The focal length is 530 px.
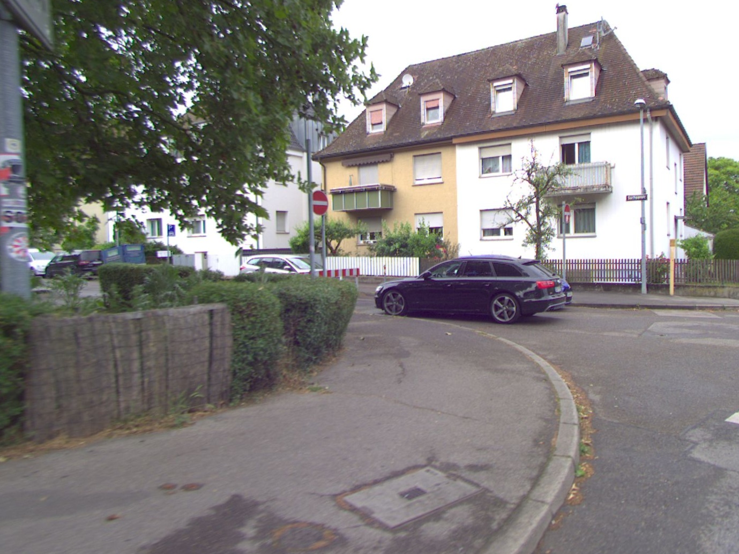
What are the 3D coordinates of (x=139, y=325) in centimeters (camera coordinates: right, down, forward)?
(-179, 36, 433)

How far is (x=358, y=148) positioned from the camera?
28.2m

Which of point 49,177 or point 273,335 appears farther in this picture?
point 49,177

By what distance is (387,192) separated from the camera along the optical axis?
27133mm

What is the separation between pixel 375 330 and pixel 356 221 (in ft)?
65.7

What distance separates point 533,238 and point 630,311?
733 centimetres

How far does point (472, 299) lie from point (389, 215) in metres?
16.1

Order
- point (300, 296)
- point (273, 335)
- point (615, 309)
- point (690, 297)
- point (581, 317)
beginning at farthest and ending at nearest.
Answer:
1. point (690, 297)
2. point (615, 309)
3. point (581, 317)
4. point (300, 296)
5. point (273, 335)

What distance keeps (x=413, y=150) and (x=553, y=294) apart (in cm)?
1668

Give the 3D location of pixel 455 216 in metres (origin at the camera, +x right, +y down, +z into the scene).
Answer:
(4.19, -2.85, 25.53)

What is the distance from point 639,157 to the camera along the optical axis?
806 inches

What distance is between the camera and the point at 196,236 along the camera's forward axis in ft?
122

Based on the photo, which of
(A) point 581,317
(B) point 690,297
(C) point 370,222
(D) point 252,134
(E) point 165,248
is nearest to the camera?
(D) point 252,134

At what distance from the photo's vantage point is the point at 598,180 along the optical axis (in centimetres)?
2049

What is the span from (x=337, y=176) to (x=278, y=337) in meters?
24.5

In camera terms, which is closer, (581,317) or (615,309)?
(581,317)

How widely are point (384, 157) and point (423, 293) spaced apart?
16.0m

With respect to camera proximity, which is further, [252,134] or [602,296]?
[602,296]

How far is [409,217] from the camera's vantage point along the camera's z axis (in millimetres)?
27038

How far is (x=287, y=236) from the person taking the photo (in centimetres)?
3500

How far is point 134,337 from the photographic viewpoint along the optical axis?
4320mm

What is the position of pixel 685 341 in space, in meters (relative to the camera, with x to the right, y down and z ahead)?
(5.44, 1.08, 8.83)

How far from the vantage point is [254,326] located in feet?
16.3
